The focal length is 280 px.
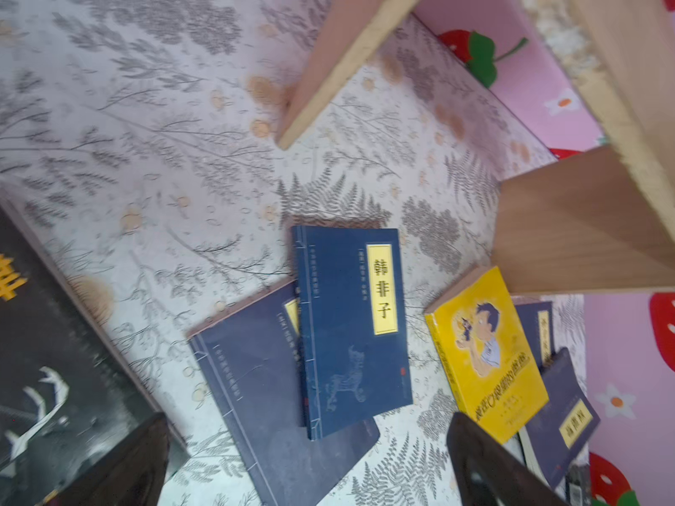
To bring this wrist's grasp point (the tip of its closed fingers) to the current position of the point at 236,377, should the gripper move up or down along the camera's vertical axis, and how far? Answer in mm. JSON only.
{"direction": "down", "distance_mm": 45}

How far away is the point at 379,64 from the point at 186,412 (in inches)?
17.29

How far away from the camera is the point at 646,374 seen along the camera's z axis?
0.616 m

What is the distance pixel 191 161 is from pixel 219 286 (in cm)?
10.6

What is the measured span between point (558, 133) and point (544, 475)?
615 millimetres

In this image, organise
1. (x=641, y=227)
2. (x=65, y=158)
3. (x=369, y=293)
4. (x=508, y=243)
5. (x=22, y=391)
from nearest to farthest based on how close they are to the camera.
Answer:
(x=22, y=391) < (x=65, y=158) < (x=369, y=293) < (x=641, y=227) < (x=508, y=243)

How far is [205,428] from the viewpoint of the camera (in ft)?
0.721

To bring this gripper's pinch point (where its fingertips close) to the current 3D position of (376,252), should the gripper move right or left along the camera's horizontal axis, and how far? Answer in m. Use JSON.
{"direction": "right", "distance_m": 0.051}

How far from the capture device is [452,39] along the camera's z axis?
0.521 m

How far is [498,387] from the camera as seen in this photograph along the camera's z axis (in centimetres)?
41.7

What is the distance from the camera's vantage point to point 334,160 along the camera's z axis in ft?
1.098

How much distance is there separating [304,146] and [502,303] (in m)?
0.349

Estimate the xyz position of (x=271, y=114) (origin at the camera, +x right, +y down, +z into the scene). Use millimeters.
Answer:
(-71, -133, 294)

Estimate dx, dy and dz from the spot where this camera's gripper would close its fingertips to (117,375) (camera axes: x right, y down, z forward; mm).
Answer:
(-139, 22, 84)

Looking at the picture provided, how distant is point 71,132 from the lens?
0.644ft

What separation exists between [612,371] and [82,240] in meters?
0.923

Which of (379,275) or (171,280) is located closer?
(171,280)

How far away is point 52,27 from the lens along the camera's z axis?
19.9cm

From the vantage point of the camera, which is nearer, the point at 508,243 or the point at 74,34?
the point at 74,34

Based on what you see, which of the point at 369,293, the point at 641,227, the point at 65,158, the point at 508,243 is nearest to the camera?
the point at 65,158

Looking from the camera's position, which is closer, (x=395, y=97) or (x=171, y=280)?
(x=171, y=280)

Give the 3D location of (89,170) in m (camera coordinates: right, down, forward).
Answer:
(-0.188, -0.058, 0.199)

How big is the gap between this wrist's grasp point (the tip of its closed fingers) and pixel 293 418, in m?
0.191

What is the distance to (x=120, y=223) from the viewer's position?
0.673 ft

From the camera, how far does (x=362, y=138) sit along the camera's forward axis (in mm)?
364

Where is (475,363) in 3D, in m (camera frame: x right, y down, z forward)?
(0.185, 0.142, 0.402)

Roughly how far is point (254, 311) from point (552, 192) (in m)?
0.466
